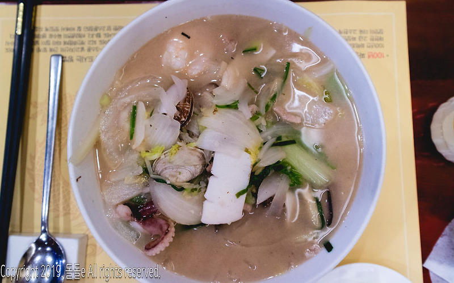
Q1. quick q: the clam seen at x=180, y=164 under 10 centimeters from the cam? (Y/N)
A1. N

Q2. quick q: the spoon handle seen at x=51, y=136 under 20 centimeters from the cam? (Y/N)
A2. N

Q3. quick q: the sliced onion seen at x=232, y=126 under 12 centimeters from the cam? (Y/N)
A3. N

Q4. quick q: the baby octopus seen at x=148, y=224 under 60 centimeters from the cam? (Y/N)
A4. Y

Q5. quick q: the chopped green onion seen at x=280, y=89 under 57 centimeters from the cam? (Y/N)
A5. Y

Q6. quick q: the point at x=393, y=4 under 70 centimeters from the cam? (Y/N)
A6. Y

